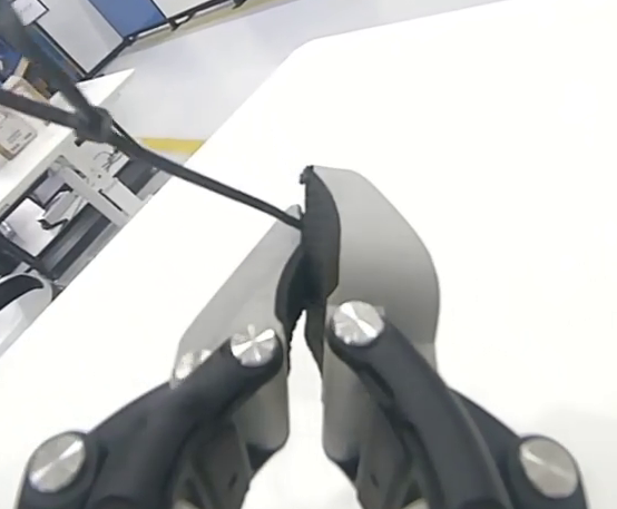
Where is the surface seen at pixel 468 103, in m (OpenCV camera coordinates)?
(0.122, -0.116, 0.357)

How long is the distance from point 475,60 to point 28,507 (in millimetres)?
401

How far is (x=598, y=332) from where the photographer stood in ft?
0.69

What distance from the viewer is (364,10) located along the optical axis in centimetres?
235.1

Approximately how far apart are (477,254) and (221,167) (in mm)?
336

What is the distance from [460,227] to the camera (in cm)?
29.5

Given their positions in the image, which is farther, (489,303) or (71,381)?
(71,381)

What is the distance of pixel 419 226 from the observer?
0.32m

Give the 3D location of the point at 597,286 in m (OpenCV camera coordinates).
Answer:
(0.135, 0.014, 0.224)

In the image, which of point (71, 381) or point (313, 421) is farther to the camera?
point (71, 381)

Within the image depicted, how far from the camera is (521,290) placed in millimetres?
247

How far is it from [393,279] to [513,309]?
0.556 feet

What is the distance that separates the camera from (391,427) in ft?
0.26

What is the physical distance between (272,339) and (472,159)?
27.4 cm

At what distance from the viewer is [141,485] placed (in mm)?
70

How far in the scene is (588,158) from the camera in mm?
266

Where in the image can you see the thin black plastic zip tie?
[175,168]

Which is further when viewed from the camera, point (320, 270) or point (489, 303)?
point (489, 303)
